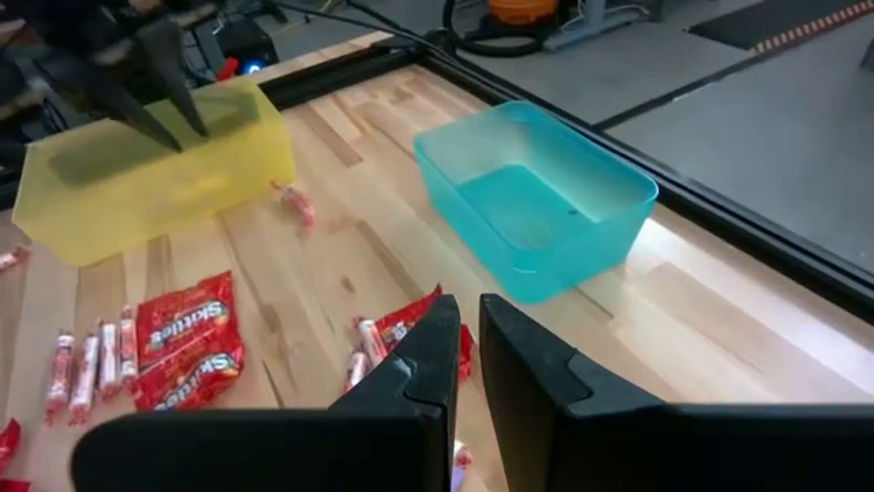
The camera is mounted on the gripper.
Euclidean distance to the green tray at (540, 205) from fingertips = 32.8 cm
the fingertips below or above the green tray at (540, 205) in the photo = below
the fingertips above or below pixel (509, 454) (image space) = above
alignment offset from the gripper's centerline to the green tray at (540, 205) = right by 8.7 cm / down by 5.7 cm
